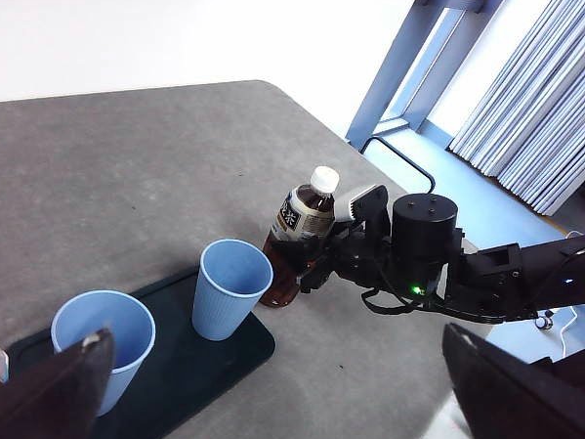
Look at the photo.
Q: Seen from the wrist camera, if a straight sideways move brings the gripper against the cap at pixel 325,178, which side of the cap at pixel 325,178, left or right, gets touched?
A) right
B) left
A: B) left
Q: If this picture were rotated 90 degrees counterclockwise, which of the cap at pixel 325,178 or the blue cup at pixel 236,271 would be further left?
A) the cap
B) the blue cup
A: A) the cap
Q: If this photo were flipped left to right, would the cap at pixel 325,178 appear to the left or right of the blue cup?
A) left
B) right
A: A) left
